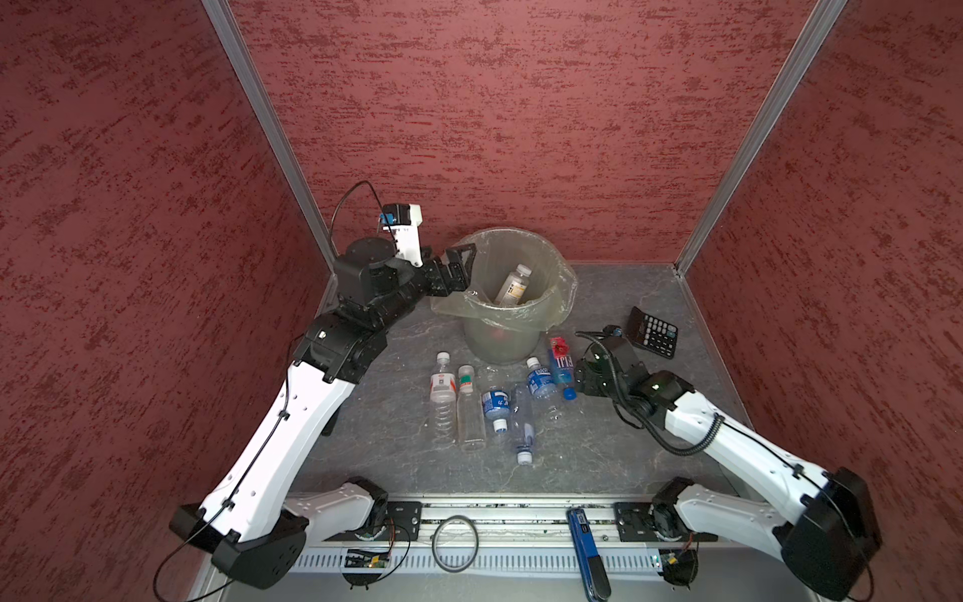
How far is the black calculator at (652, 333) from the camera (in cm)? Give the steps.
Endpoints: (628, 323), (676, 343)
True size ≈ 14.3 cm
Apparent size = √((676 - 628)² + (343 - 323)²) = 52 px
Focal length ≈ 360 px
Distance = focal length · true size / apparent size = 360 · 14.3 / 52 = 99.0 cm
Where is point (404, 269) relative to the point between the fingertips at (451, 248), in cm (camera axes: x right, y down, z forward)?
-5.8, 4.5, -9.9
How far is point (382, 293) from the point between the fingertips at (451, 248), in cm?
20.2
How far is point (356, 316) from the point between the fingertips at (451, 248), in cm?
22.3
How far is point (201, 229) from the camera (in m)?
0.70
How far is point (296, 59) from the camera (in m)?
0.80
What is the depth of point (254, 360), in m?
0.87
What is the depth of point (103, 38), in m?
0.52
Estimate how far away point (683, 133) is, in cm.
91.4
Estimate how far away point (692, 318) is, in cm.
111.2
